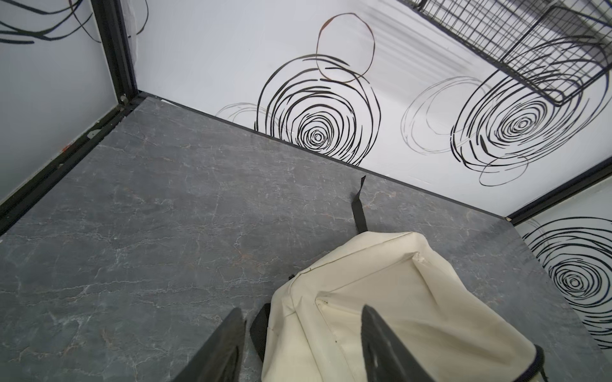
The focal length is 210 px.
[INFO] the black strap at pixel (359, 212) side relative to gripper (left/right): Right
[INFO] the black strap at pixel (359, 212) forward distance from tips along the gripper's axis: 34.2 cm
